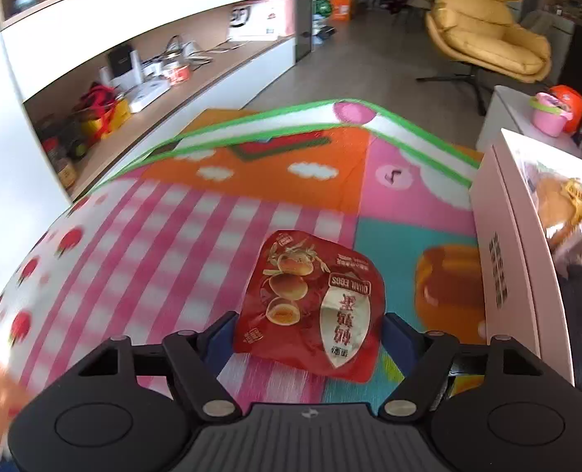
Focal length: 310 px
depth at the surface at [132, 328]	16.2 centimeters
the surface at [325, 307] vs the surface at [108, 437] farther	the surface at [325, 307]
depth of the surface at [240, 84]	134.2 centimeters
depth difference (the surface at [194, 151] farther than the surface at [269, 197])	4.4 centimeters
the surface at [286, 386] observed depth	14.2 centimeters
